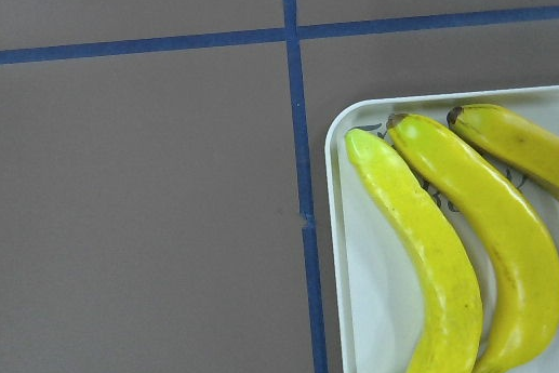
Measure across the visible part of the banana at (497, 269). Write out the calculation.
True size ≈ 15.5 cm
Edge pixels: (454, 133), (527, 361)
Size in the image = √((527 − 454)² + (361 − 133)²) = 239 px
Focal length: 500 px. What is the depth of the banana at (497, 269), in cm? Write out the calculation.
Distance from the camera = focal length × true size / size in the image = 500 × 15.5 / 239 = 32.4 cm
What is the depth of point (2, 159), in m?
0.357
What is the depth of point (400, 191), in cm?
32.9
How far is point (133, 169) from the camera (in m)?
0.358
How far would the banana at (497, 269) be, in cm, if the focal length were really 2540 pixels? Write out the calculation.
Distance from the camera = focal length × true size / size in the image = 2540 × 15.5 / 239 = 164.7 cm
